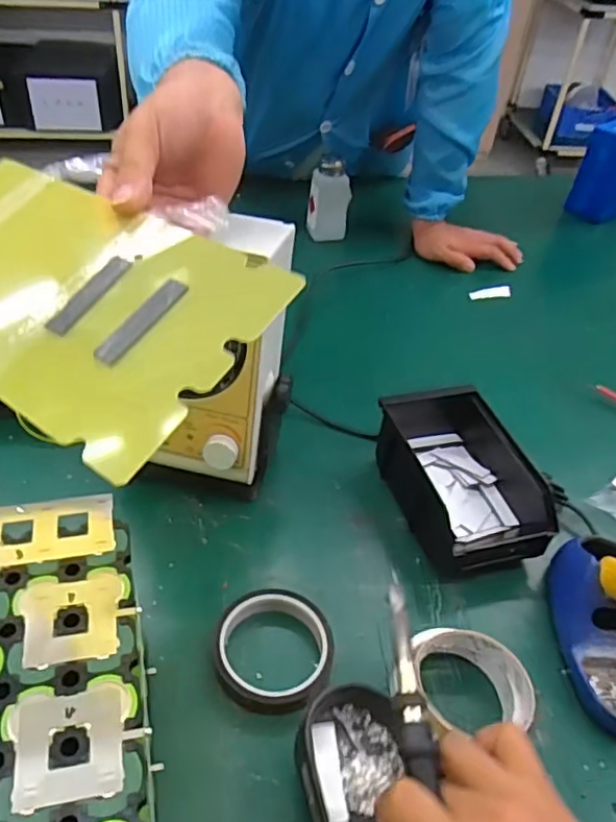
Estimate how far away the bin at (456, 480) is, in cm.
60.3
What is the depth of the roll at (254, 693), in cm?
48.8
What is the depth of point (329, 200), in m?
0.95
